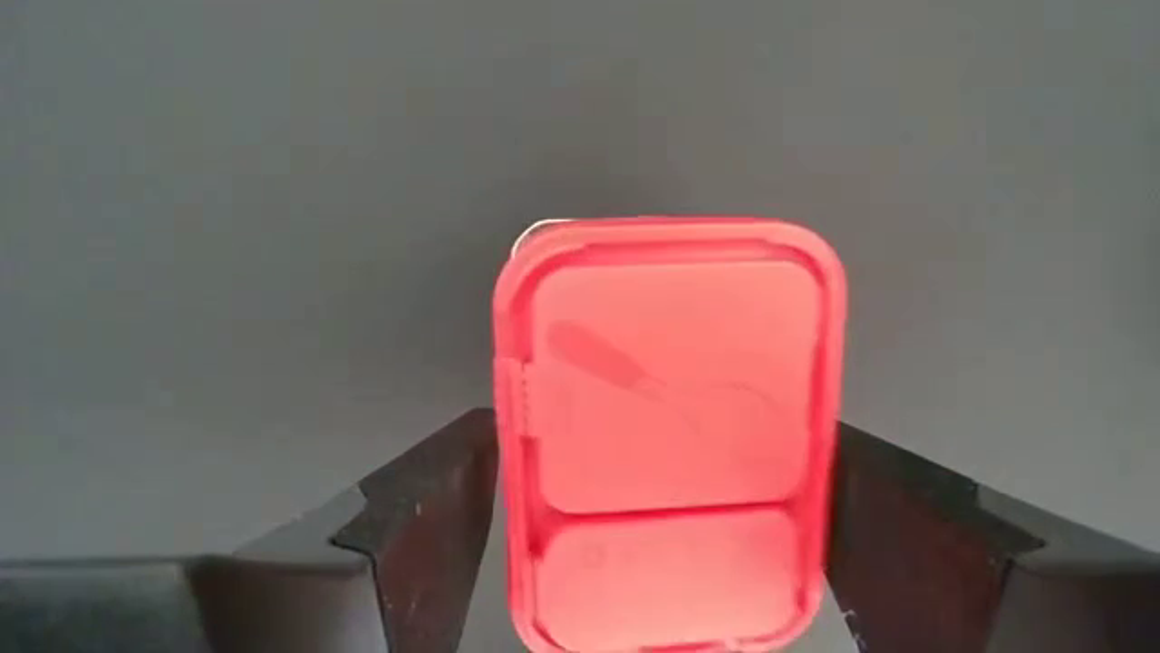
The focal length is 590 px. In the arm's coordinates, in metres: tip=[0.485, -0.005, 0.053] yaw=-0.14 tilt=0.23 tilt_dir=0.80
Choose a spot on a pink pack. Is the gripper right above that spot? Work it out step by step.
Pink pack: at (662, 418)
Going straight down, the gripper lands at: (641, 428)
Offset right in the picture: about -0.005 m (measured in the arm's xy plane; from this camera angle, the point appears right of the landing spot)
Offset up in the picture: about 0.012 m
Picture right, in the arm's axes = (cos(yaw), sin(yaw)) = (cos(-0.14), sin(-0.14)) = (0.990, -0.140)
Picture up, in the arm's axes = (-sin(yaw), cos(yaw)) = (0.140, 0.990)
Move = offset right * picture right + offset up * picture up = -0.005 * (0.990, -0.140) + 0.012 * (0.140, 0.990) = (-0.003, 0.013) m
Target = tip + move = (0.485, -0.005) + (-0.003, 0.013) = (0.482, 0.008) m
Length of the move = sqrt((-0.003)^2 + 0.013^2) = 0.013 m
Lined up (within 0.02 m)? 0.013 < 0.02, so yes
